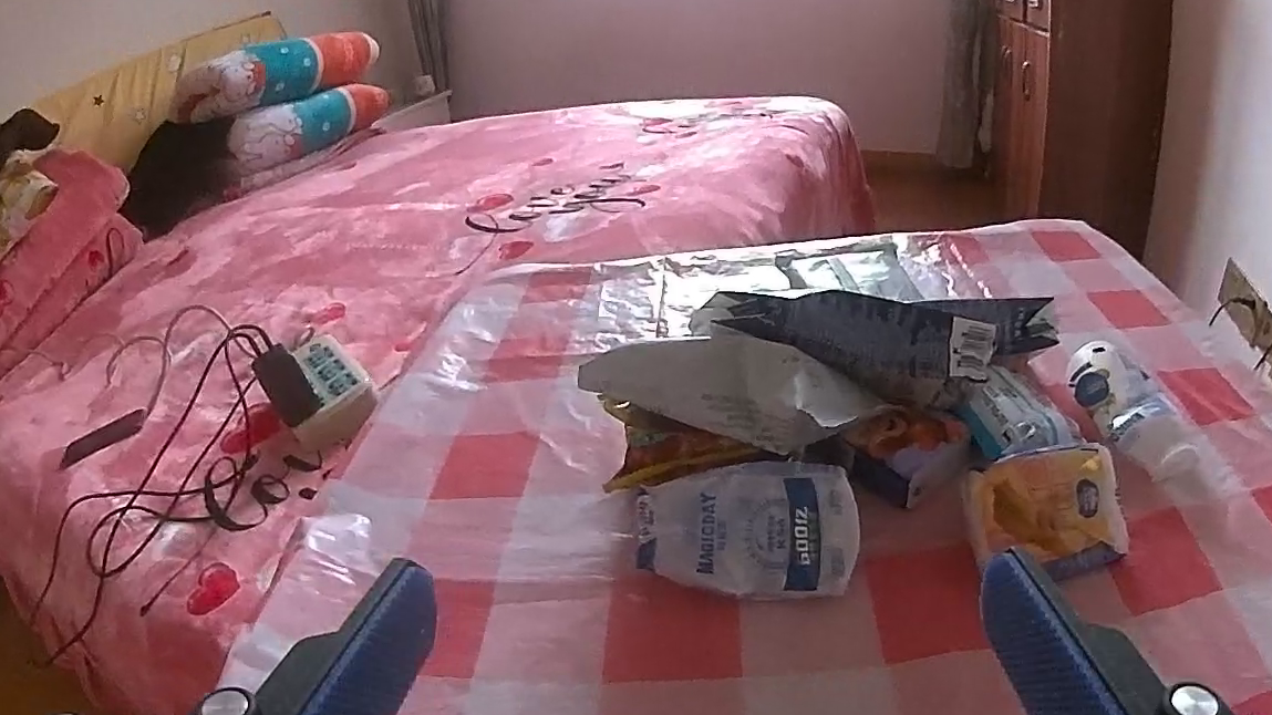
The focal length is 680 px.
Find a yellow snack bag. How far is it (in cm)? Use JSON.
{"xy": [1050, 518], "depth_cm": 25.9}
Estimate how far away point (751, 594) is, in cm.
27.1
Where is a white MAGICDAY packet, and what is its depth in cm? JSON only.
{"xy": [752, 534], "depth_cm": 27.2}
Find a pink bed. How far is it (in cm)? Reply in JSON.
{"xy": [440, 225], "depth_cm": 101.9}
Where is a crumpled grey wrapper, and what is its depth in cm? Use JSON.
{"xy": [719, 395], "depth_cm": 29.2}
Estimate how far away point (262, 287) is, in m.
0.94
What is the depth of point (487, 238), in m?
0.93
